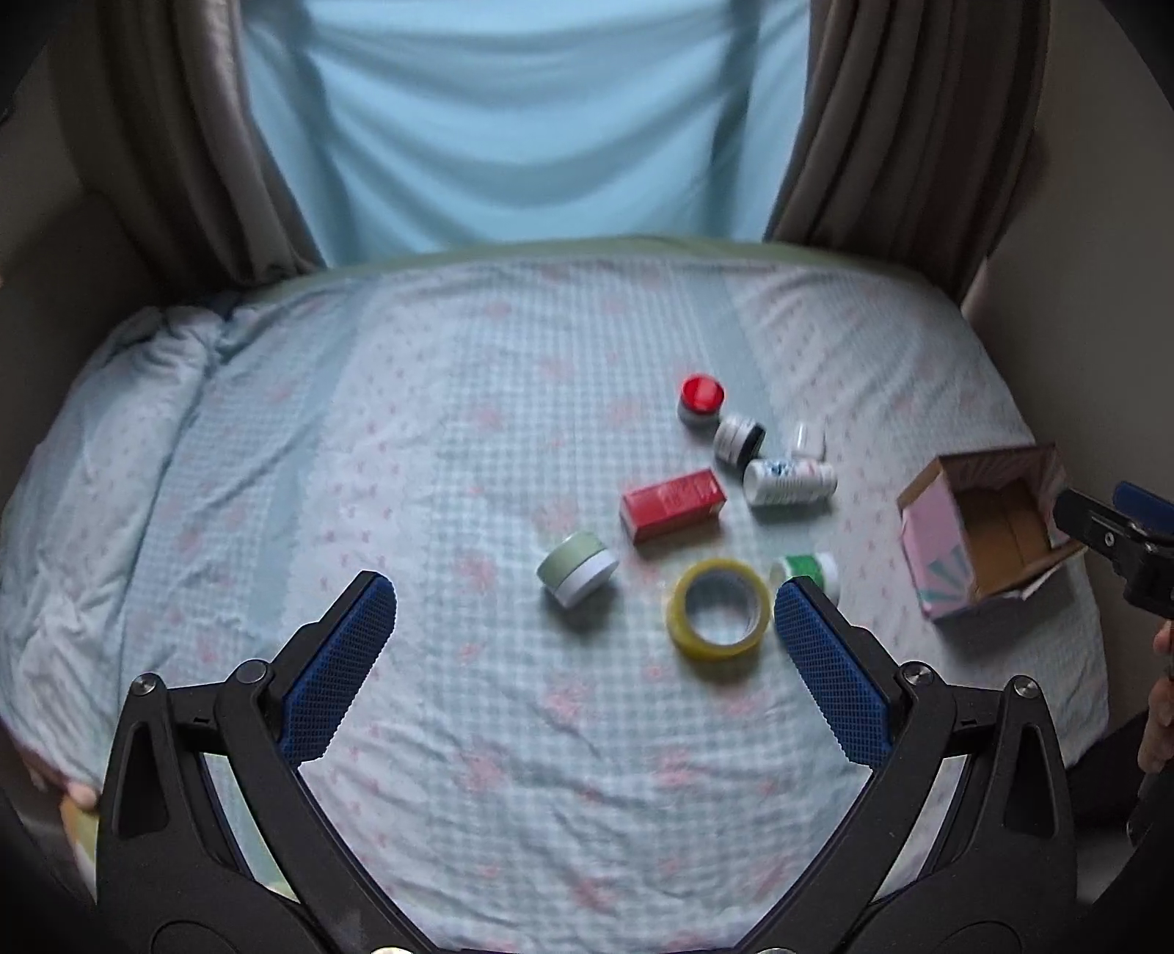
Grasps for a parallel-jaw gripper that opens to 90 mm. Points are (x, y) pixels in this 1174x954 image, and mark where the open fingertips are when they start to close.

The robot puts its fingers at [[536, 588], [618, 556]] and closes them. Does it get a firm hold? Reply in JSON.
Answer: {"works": true}

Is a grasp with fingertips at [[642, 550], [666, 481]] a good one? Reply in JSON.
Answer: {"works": true}

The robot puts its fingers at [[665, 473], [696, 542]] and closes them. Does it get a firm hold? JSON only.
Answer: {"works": true}

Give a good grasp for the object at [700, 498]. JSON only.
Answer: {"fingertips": [[643, 480], [687, 545]]}

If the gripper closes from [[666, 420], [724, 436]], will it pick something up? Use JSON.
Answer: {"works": false, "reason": "slips"}

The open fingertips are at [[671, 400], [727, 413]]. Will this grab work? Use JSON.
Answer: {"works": true}

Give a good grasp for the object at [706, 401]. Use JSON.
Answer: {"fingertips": [[672, 398], [727, 415]]}

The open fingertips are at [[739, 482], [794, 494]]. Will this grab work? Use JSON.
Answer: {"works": false, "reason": "finger_hits_object"}

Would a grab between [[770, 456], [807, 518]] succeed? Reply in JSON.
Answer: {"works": true}

